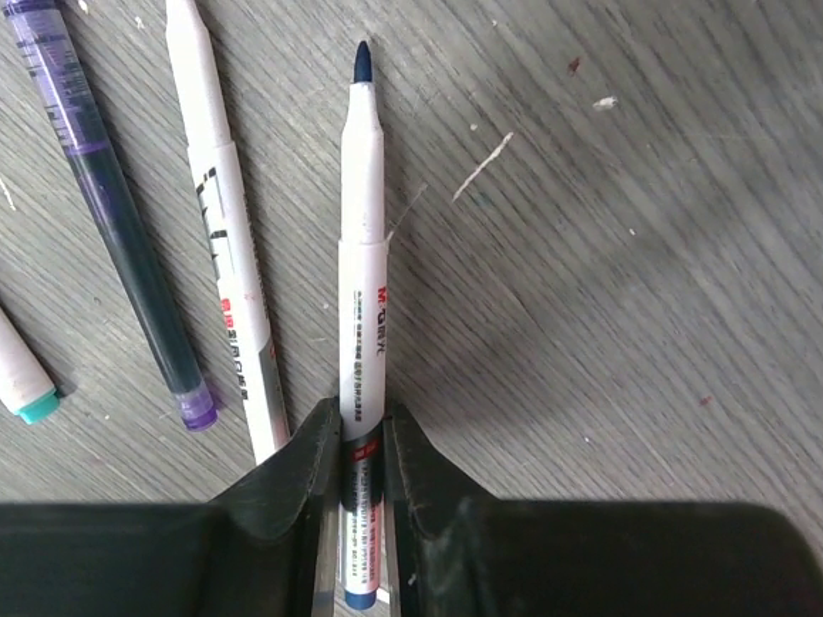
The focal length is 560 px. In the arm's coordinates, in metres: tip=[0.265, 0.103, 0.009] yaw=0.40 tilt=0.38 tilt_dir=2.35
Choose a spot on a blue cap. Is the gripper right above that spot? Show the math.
Blue cap: at (39, 410)
Spot straight below the gripper: (362, 413)
Gap right in the image ≈ -0.095 m
Gap up in the image ≈ -0.007 m
Image right, in the arm's axes = (cos(yaw), sin(yaw)) = (cos(0.40), sin(0.40)) = (0.921, 0.389)
Image up, in the arm's axes = (-sin(yaw), cos(yaw)) = (-0.389, 0.921)
Move = gap right × image right + gap up × image up = -0.095 × (0.921, 0.389) + (-0.007) × (-0.389, 0.921) = (-0.085, -0.043) m
Target = tip + move = (0.265, 0.103) + (-0.085, -0.043) = (0.180, 0.060) m
Distance to move = √((-0.085)² + (-0.043)²) = 0.095 m
Lined up (within 0.02 m)? 0.095 ≥ 0.02, so no
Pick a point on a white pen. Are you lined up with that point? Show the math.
White pen: at (212, 148)
Spot straight below the gripper: (362, 413)
Gap right in the image ≈ -0.029 m
Gap up in the image ≈ 0.069 m
Image right, in the arm's axes = (cos(yaw), sin(yaw)) = (cos(0.40), sin(0.40)) = (0.921, 0.389)
Image up, in the arm's axes = (-sin(yaw), cos(yaw)) = (-0.389, 0.921)
Move = gap right × image right + gap up × image up = -0.029 × (0.921, 0.389) + 0.069 × (-0.389, 0.921) = (-0.054, 0.052) m
Target = tip + move = (0.265, 0.103) + (-0.054, 0.052) = (0.211, 0.155) m
Distance to move = √((-0.054)² + 0.052²) = 0.075 m
Lined up (within 0.02 m)? 0.075 ≥ 0.02, so no
